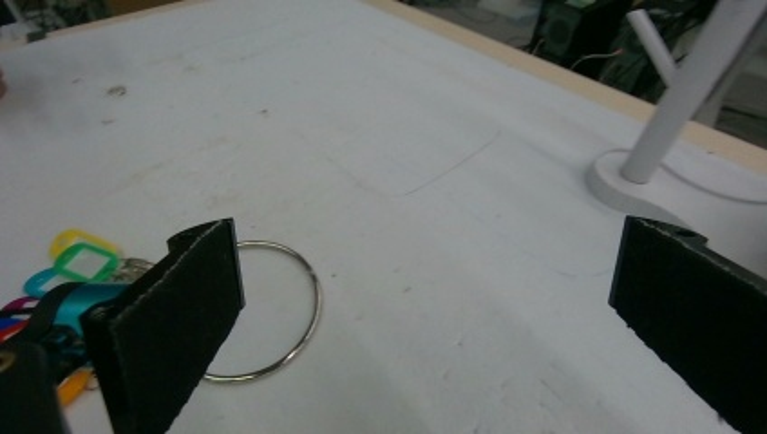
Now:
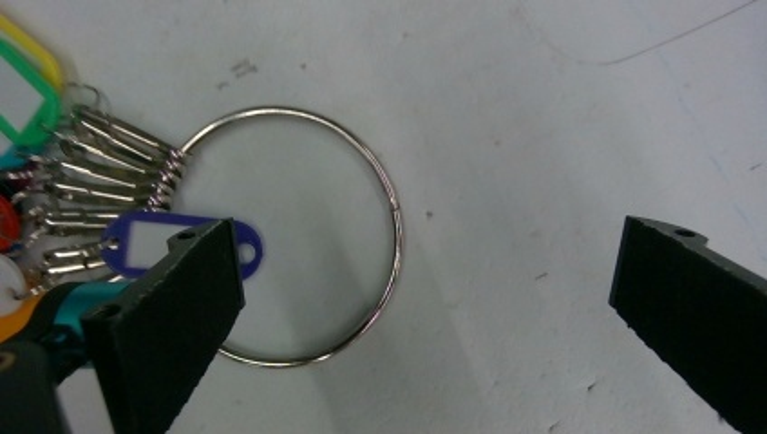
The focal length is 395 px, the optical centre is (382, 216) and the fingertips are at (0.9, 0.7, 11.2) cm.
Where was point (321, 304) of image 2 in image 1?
[275, 334]
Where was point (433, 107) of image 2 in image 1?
[325, 227]
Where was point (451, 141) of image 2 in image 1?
[338, 240]
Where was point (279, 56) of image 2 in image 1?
[239, 224]
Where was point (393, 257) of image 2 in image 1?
[316, 299]
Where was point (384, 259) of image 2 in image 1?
[311, 302]
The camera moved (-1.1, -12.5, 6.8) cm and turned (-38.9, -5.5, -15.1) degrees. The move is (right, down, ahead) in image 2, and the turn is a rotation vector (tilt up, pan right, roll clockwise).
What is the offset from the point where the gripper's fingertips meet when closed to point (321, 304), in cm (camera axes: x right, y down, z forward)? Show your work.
In image 1: (275, 334)
Lens distortion: small
With the camera's turn undone = (275, 334) rotated by (38.9, 5.5, 15.1) degrees = (321, 28)
Disparity in y = 28 − 304 = -276 px
Pixels from centre = 28 − 216 = -188 px
Depth = (focal length × move down − pixels from centre × move ahead) ÷ disparity = (395 × (-12.5) − (-188) × 6.8) ÷ (-276) = (-4937.5 − (-1278.4)) ÷ (-276) = -3659.1 ÷ (-276) = 13.3 cm
Right of the camera = (x − centre x) × depth ÷ focal length = (321 − 382) × 13.3 ÷ 395 = -2.1 cm
Down from the camera = (y − centre y) × depth ÷ focal length = (304 − 216) × 13.3 ÷ 395 = 3.0 cm
Offset = (right, down, depth) − fingertips = (-2.1, 3.0, 13.3) − (0.9, 0.7, 11.2) = (-3.0, 2.3, 2.1) cm
Is that point where the fingertips would close? no
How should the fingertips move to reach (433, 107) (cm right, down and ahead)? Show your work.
In image 1: (325, 227)
Lens distortion: small
With the camera's turn undone = (325, 227) rotated by (38.9, 5.5, 15.1) degrees = (396, -96)
Disparity in y = -96 − 107 = -203 px
Pixels from centre = -96 − 216 = -312 px
Depth = (focal length × move down − pixels from centre × move ahead) ÷ disparity = (395 × (-12.5) − (-312) × 6.8) ÷ (-203) = (-4937.5 − (-2121.6)) ÷ (-203) = -2815.9 ÷ (-203) = 13.9 cm
Right of the camera = (x − centre x) × depth ÷ focal length = (433 − 382) × 13.9 ÷ 395 = 1.8 cm
Down from the camera = (y − centre y) × depth ÷ focal length = (107 − 216) × 13.9 ÷ 395 = -3.8 cm
Offset = (right, down, depth) − fingertips = (1.8, -3.8, 13.9) − (0.9, 0.7, 11.2) = (0.9, -4.5, 2.7) cm
Is that point where the fingertips would close? no
